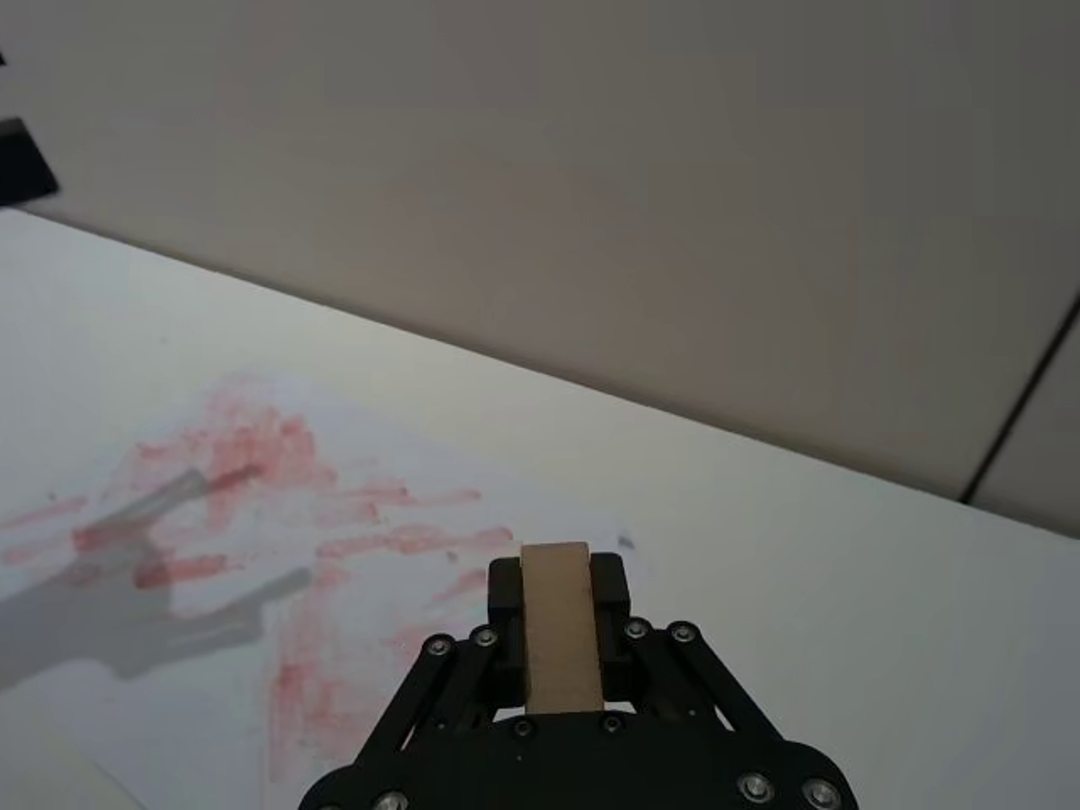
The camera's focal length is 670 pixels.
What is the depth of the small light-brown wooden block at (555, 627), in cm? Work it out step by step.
Real size: about 1.6 cm
Endpoints: (525, 629), (594, 626)
Size in pixels = sqrt((594 - 525)^2 + (629 - 626)^2) = 69 px
Depth = focal length * real size / size in pixels = 670 * 1.6 / 69 = 15.5 cm
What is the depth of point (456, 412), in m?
0.40
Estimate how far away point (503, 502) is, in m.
0.35
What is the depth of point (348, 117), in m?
0.41
